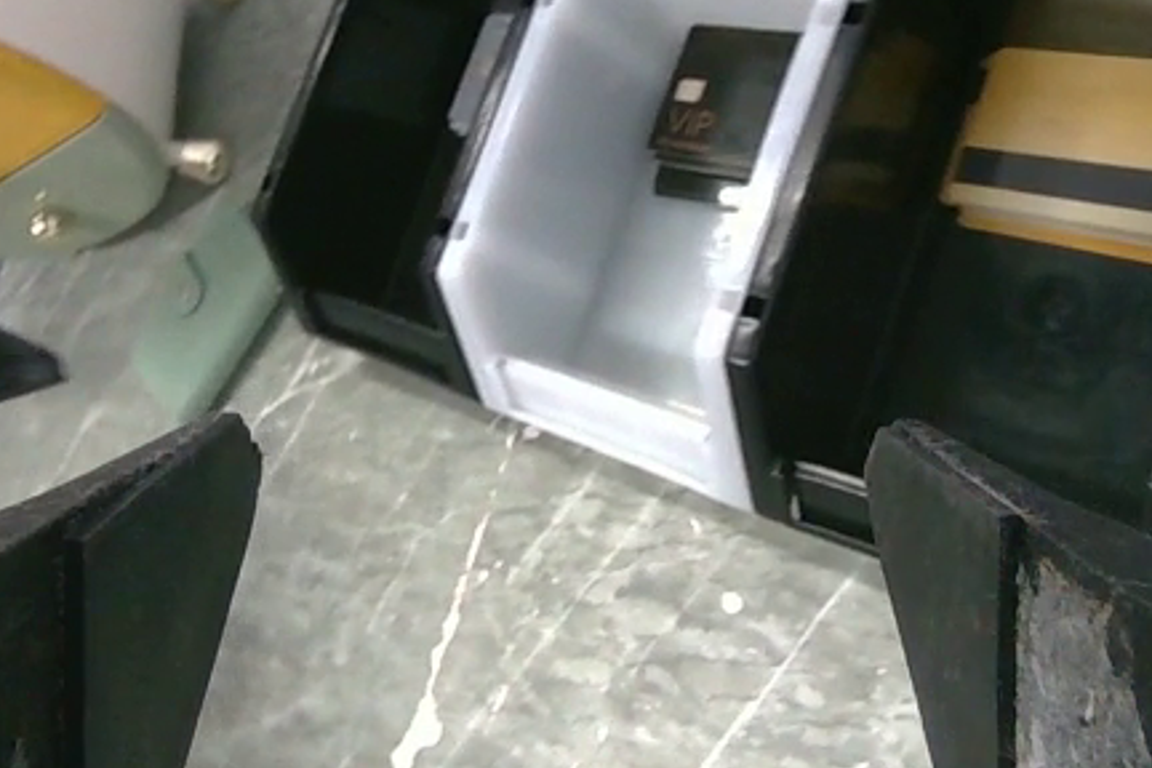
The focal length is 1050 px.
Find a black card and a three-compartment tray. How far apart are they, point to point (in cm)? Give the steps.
Black card: pixel (721, 102), depth ≈ 39.8 cm
Three-compartment tray: pixel (569, 249), depth ≈ 40.2 cm
Gap across the image ≈ 8.0 cm
Depth gap = 40.2 − 39.8 = 0.4 cm
Total distance = √(gap across the image² + depth gap²) = √(8.0² + 0.4²) = 8.0 cm
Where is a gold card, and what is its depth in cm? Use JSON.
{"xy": [1116, 116], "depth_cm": 31.3}
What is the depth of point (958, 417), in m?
0.329
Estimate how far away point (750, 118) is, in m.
0.388
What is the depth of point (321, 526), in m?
0.482
